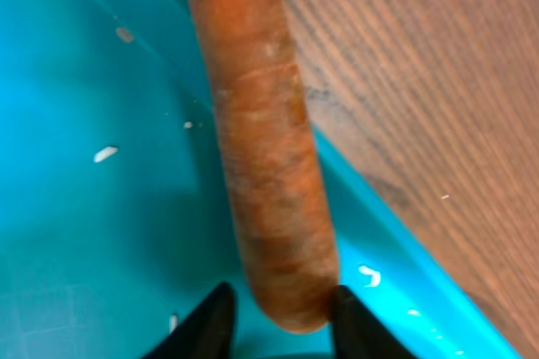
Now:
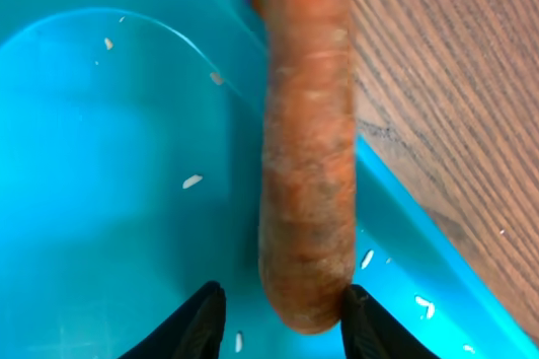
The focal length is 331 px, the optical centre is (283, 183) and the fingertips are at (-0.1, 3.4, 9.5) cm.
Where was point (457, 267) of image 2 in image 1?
[401, 237]
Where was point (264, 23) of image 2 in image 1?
out of view
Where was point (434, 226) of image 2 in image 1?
[374, 193]
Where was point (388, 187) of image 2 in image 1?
[329, 159]
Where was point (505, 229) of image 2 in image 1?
[449, 194]
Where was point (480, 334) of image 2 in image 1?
[425, 298]
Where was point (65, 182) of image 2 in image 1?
out of view
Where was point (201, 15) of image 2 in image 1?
out of view
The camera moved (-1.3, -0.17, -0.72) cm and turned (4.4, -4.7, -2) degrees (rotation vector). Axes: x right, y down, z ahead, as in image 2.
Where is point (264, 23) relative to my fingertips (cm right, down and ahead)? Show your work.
Same point in image 1: out of view, so can't triangulate
Depth ≈ 8.6 cm
Right of the camera = (x − centre x) × depth ÷ focal length = (264 − 283) × 8.6 ÷ 331 = -0.5 cm
Down from the camera = (y − centre y) × depth ÷ focal length = (23 − 183) × 8.6 ÷ 331 = -4.2 cm
From the fingertips = (right, down, depth) − fingertips = (-0.5, -4.2, 8.6) − (-0.1, 3.4, 9.5) = (-0.4, -7.6, -0.9) cm
Between the fingers? no
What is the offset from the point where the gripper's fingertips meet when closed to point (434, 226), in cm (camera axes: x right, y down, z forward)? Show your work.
Same point in image 1: (374, 193)
Lens distortion: small
Corrected for the turn = (374, 193) rotated by (-4.4, 4.7, 2) degrees = (404, 223)
Disparity in x = 404 − 434 = -30 px
Pixels from centre = 404 − 283 = 121 px
Depth = (focal length × move right − pixels from centre × move ahead) ÷ disparity = (331 × (-1.3) − 121 × (-0.72)) ÷ (-30) = (-430.3 − (-87.12)) ÷ (-30) = -343.18 ÷ (-30) = 11.4 cm
Right of the camera = (x − centre x) × depth ÷ focal length = (434 − 283) × 11.4 ÷ 331 = 5.2 cm
Down from the camera = (y − centre y) × depth ÷ focal length = (226 − 183) × 11.4 ÷ 331 = 1.5 cm
From the fingertips = (right, down, depth) − fingertips = (5.2, 1.5, 11.4) − (-0.1, 3.4, 9.5) = (5.3, -1.9, 1.9) cm
Between the fingers? no
